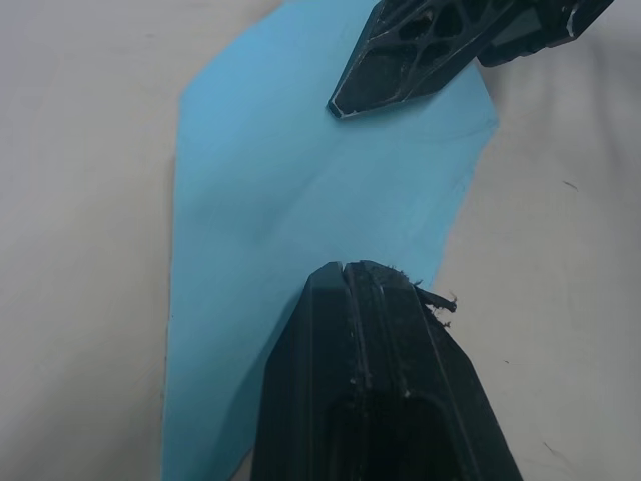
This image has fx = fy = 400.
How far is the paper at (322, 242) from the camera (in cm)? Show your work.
True size ≈ 7.1 cm
Edges: (173, 236), (441, 248)
Apparent size = sqrt((441 - 173)^2 + (248 - 236)^2) = 268 px
Distance from the camera = focal length * true size / apparent size = 400 * 7.1 / 268 = 10.6 cm
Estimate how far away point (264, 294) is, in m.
0.090
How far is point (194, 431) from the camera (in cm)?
7.6
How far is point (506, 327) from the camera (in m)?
0.105
